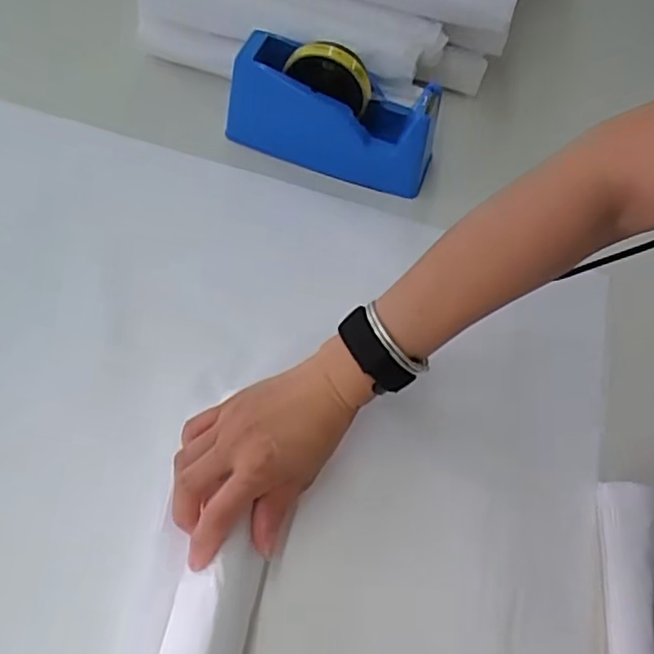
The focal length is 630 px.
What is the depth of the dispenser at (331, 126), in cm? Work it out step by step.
Opposite edges: (230, 81), (433, 148)
True size ≈ 19.0 cm
Apparent size = √((433 − 230)² + (148 − 81)²) = 214 px
Distance from the camera = focal length × true size ÷ apparent size = 630 × 19.0 ÷ 214 = 55.9 cm
